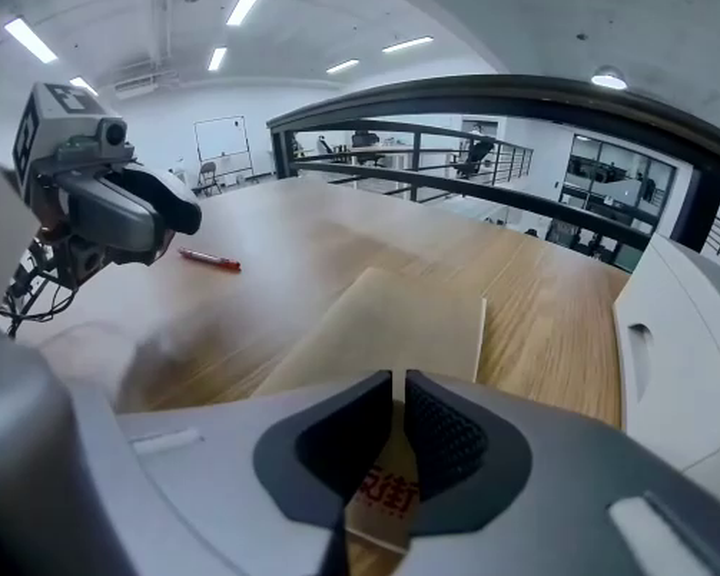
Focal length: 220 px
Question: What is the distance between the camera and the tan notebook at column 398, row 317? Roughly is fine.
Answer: 6 inches

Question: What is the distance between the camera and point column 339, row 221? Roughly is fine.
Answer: 13 inches

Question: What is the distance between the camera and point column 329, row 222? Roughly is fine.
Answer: 13 inches

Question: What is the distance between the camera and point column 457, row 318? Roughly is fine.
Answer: 6 inches

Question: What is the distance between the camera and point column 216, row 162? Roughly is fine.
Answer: 171 inches

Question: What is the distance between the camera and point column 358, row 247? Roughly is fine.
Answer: 10 inches

